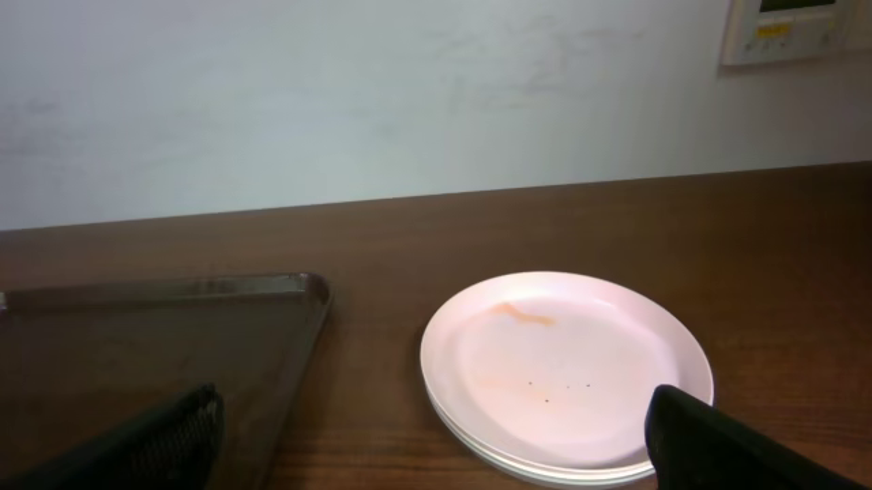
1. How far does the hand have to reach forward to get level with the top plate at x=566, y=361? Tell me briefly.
7.1 inches or so.
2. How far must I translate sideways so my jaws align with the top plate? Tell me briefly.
Maybe 3.7 inches right.
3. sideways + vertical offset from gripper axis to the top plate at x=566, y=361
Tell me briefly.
Go 3.7 inches right and 5.3 inches down.
